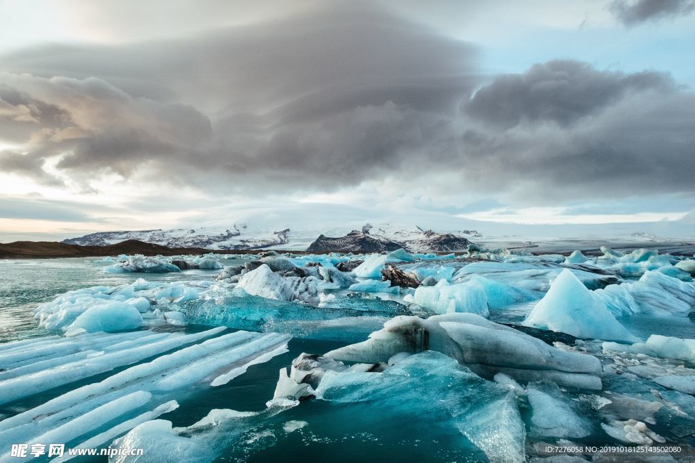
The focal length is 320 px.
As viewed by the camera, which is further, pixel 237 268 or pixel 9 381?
pixel 237 268

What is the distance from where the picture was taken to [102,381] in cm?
313

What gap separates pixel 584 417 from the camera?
2635 mm

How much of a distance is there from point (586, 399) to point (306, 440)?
253 cm

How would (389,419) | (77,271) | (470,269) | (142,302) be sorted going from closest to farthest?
(389,419) < (142,302) < (470,269) < (77,271)

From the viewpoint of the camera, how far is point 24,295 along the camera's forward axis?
9.75 m

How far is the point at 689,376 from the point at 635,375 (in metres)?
0.47

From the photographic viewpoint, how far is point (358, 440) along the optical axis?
2.33 m

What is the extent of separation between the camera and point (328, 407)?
2797mm

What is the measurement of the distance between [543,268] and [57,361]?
1468cm

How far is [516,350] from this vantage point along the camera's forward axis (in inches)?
132

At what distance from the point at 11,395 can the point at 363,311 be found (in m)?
5.37

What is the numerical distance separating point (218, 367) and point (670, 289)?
447 inches

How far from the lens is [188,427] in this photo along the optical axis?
2461 millimetres

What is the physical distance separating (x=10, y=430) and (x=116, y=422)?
0.65m

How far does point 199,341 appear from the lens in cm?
482

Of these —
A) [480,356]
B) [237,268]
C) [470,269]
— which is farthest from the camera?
[237,268]

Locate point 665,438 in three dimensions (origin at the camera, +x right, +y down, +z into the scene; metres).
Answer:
(2.30, 1.50, 2.35)

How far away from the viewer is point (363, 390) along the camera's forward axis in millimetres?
2971

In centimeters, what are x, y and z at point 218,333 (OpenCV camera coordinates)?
(-210, 167, 531)

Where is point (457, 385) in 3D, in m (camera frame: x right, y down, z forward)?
(1.01, 1.41, 2.97)

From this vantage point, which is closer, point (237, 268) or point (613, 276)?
point (613, 276)

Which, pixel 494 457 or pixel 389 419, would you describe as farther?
pixel 389 419
